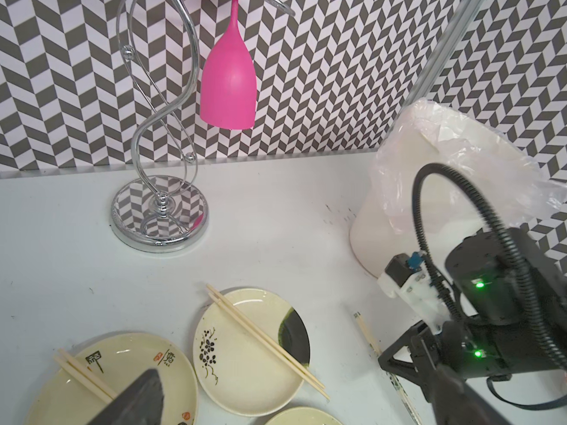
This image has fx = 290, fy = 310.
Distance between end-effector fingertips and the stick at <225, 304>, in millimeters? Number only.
324
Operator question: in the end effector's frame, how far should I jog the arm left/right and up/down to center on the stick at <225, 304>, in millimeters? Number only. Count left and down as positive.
(81, 199)
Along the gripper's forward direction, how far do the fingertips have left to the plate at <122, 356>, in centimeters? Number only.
16.6
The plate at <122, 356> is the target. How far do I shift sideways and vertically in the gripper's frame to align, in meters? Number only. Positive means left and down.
(0.189, 0.201)
